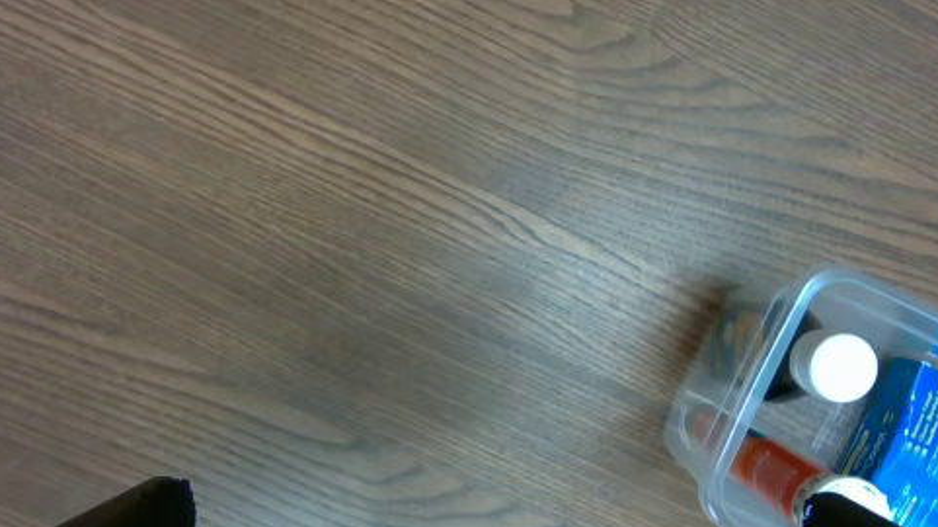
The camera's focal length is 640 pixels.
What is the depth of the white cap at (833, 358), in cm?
26.7
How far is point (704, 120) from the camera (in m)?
0.377
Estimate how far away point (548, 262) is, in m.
0.373
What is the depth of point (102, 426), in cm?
35.8
